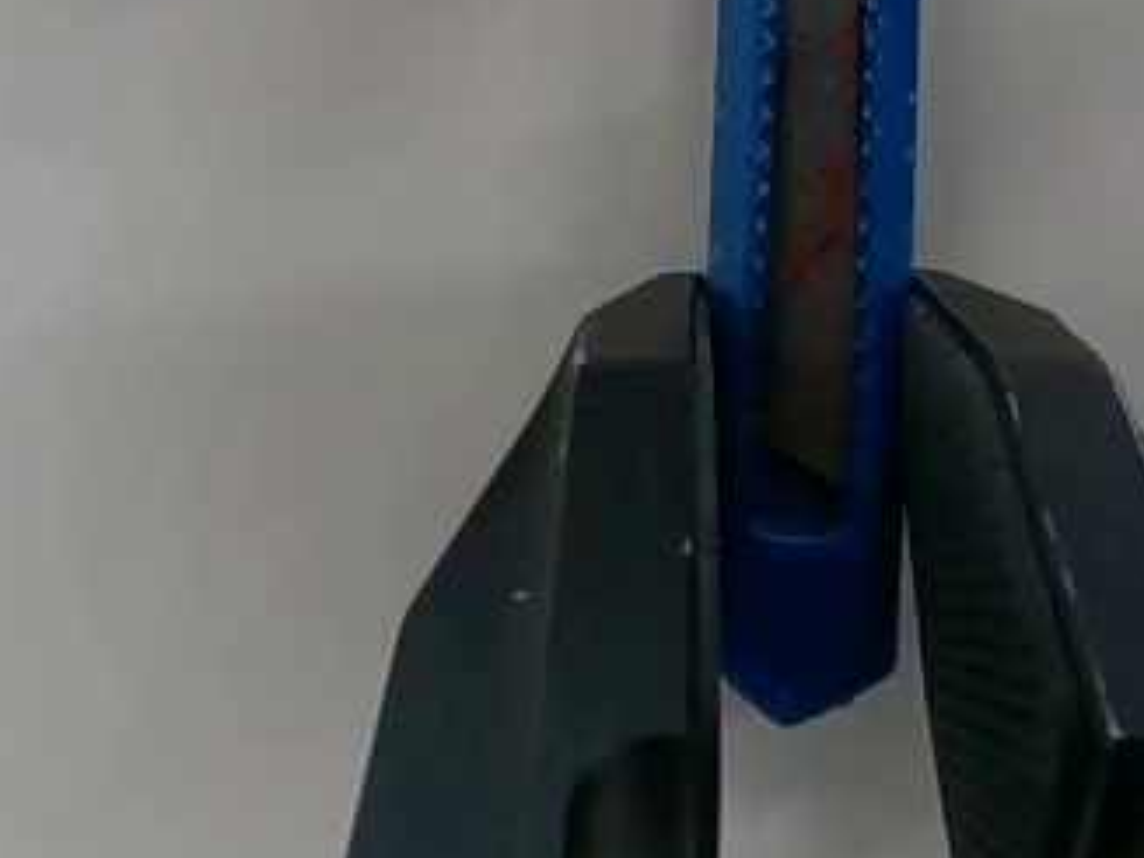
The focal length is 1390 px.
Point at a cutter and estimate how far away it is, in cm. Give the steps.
Pixel: (813, 82)
Endpoints: (717, 48), (919, 56)
Size in pixels = √((919 - 717)² + (56 - 48)²) = 202 px
Physical size ≈ 1.5 cm
Distance from the camera = focal length · physical size / size in pixels = 1390 · 1.5 / 202 = 10.3 cm
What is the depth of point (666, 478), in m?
0.070
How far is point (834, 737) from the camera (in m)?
0.094
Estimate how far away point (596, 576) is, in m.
0.066
